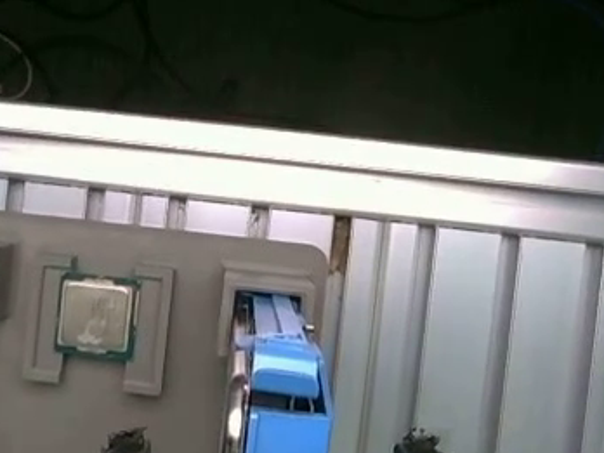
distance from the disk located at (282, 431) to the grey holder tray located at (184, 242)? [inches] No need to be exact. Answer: 6 in
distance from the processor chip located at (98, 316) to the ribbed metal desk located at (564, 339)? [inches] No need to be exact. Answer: 9 in
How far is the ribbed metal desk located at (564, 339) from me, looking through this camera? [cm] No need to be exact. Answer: 32 cm
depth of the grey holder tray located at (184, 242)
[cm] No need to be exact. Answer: 32 cm
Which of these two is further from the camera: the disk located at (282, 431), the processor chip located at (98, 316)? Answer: The processor chip
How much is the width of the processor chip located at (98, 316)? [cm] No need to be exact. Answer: 4 cm
